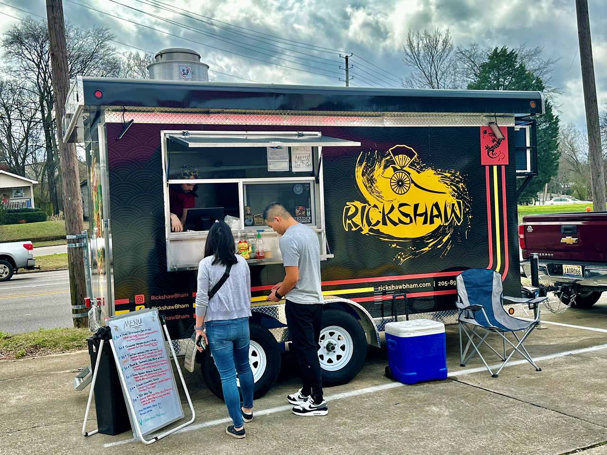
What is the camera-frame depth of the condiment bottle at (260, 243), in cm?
563.3
